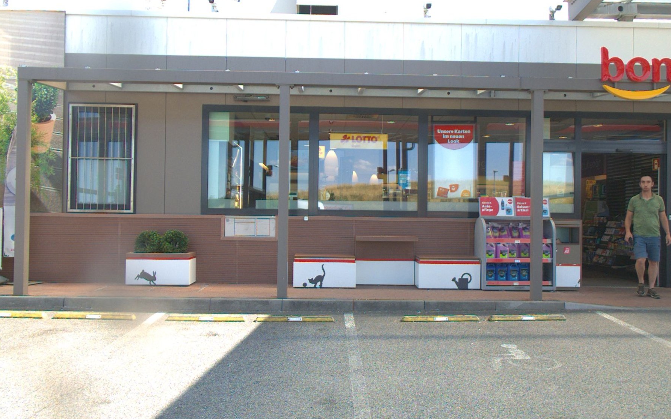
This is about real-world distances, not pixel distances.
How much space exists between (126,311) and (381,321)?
344 centimetres

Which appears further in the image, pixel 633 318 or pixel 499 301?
pixel 499 301

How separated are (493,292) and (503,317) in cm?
172

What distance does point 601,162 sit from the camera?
16745 millimetres

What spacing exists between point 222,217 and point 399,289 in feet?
10.4

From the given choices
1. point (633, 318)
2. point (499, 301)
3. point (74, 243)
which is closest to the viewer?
point (633, 318)

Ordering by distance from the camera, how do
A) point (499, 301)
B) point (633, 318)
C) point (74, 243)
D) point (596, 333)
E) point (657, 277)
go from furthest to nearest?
point (74, 243)
point (657, 277)
point (499, 301)
point (633, 318)
point (596, 333)

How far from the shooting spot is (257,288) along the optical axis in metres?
9.52

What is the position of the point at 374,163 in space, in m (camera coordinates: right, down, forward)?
(1.11, -1.25, 17.43)

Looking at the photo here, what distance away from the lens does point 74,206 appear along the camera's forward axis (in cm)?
1019

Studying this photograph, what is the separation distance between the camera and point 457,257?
32.1 ft

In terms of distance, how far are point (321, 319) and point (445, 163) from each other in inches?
163

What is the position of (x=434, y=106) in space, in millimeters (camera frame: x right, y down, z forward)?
(1686, -1681, 10299)

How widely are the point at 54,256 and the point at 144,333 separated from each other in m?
3.95

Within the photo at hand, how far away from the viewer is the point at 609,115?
10.4 meters

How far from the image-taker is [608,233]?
13.8m

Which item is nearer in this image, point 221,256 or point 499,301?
point 499,301

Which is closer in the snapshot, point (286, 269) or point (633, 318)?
point (633, 318)

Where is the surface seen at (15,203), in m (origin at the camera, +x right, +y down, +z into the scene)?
(-5.19, -0.09, 9.90)

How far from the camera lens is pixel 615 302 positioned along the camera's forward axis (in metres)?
8.81

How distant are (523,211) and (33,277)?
8115mm

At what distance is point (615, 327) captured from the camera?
730 centimetres

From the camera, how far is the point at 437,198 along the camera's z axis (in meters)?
10.6
